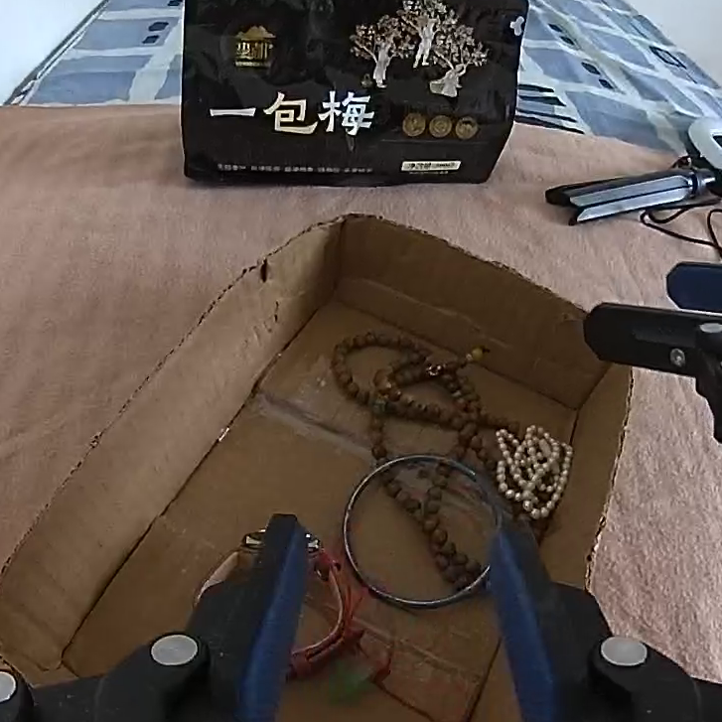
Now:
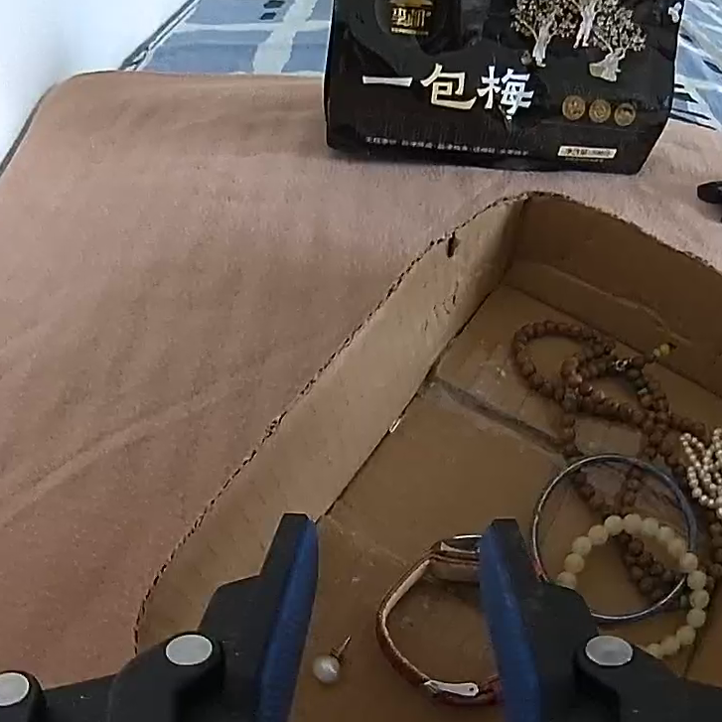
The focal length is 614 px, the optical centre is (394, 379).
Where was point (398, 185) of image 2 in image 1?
[246, 209]
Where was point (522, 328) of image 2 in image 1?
[344, 340]
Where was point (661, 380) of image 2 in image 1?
[477, 383]
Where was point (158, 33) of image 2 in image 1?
[46, 61]
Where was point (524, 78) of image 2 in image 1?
[365, 100]
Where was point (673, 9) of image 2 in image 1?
[516, 23]
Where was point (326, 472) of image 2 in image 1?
[154, 478]
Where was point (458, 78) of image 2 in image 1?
[299, 105]
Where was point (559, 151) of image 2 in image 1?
[402, 166]
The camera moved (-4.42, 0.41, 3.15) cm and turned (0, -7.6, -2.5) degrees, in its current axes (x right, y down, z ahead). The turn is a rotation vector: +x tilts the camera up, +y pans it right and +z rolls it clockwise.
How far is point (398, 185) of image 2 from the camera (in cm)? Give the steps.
In image 1: (246, 209)
Lens distortion: too large to triangulate
Depth ≈ 37.0 cm
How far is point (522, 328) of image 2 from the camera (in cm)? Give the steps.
In image 1: (344, 340)
Lens distortion: small
Corrected for the turn = (344, 340) rotated by (0, 7.6, 2.5) degrees = (427, 340)
Disparity in x = 427 − 522 = -95 px
Pixels from centre = 427 − 394 = 33 px
Depth = (focal length × move right − pixels from centre × move ahead) / disparity = (614 × (-4.42) − 33 × 3.15) / (-95) = (-2713.88 − 103.95) / (-95) = -2817.83 / (-95) = 29.7 cm
